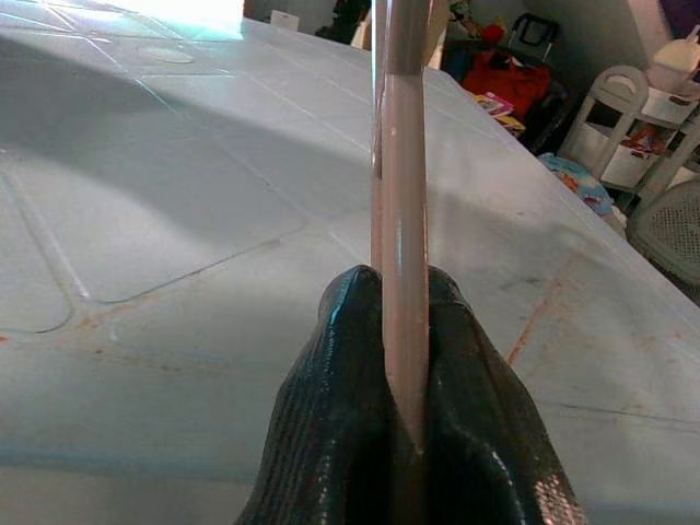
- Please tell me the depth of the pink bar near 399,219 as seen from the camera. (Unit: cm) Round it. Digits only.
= 7
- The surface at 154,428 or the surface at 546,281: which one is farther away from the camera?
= surface at 546,281
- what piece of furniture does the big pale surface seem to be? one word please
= table
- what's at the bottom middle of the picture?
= it's a pair of dark gripper fingers.
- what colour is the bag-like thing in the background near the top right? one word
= red
